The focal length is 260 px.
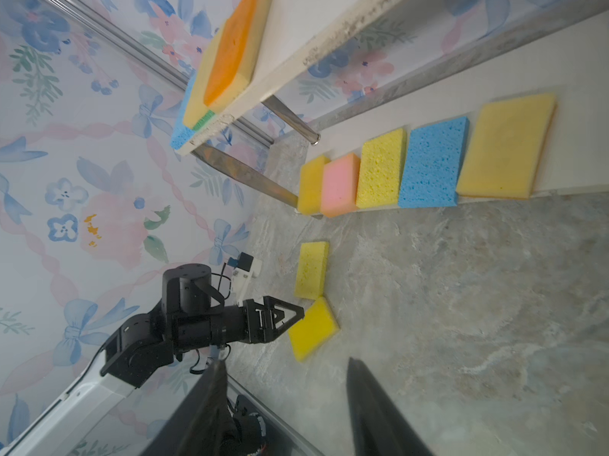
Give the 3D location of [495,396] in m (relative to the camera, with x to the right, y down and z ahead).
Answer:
(0.228, 0.190, 0.325)

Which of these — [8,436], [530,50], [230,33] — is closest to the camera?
[230,33]

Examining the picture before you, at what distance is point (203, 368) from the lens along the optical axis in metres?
0.731

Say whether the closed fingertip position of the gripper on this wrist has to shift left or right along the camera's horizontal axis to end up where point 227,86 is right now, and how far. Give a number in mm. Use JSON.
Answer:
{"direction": "left", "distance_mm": 69}

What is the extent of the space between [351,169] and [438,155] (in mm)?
141

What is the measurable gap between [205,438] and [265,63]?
0.256 m

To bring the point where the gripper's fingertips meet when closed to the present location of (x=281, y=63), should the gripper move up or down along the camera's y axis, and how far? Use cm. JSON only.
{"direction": "up", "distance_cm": 17.5}

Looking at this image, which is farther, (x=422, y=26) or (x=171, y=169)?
(x=171, y=169)

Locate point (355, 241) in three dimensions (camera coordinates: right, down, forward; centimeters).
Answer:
(10.1, 2.6, 53.7)

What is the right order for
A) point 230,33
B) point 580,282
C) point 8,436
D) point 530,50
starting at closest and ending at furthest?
1. point 230,33
2. point 580,282
3. point 530,50
4. point 8,436

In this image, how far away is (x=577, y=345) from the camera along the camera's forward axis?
29.6 centimetres

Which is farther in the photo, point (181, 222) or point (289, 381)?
point (181, 222)

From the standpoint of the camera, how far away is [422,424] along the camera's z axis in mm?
364

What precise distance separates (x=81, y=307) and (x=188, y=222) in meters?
0.322

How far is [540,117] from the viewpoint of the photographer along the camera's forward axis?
1.004 feet

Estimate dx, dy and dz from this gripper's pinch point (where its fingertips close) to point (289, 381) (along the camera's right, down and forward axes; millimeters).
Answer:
(-25, 256, 449)

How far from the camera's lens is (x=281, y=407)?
1.759 ft

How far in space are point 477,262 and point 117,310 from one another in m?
0.776

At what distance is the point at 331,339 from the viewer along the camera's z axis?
19.87 inches

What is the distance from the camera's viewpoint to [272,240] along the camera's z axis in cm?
74.3

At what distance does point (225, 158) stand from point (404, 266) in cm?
35.8

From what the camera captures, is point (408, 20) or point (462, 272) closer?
point (462, 272)

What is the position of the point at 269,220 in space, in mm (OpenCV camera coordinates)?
(-114, -20, 787)

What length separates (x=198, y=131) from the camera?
33.5 centimetres

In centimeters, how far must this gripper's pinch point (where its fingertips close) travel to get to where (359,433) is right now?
3.0

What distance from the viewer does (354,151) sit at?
51.8 centimetres

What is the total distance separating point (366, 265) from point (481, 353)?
0.680 ft
